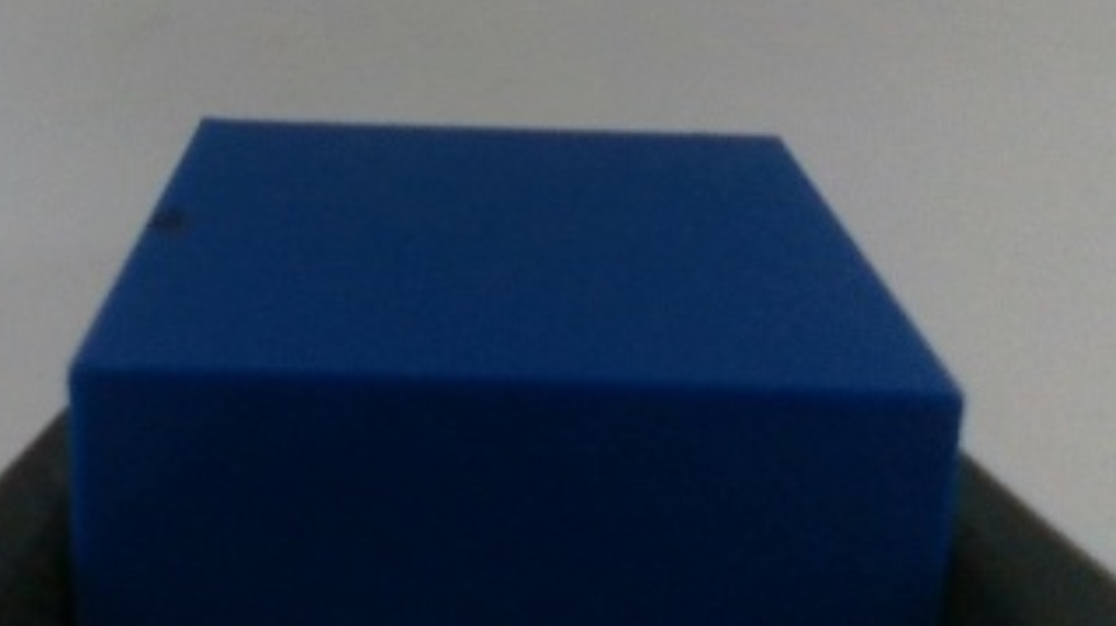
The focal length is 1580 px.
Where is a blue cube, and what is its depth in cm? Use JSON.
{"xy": [519, 396], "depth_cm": 10.7}
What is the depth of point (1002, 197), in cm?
37.6
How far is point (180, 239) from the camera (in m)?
0.14
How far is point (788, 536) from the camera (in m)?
0.11
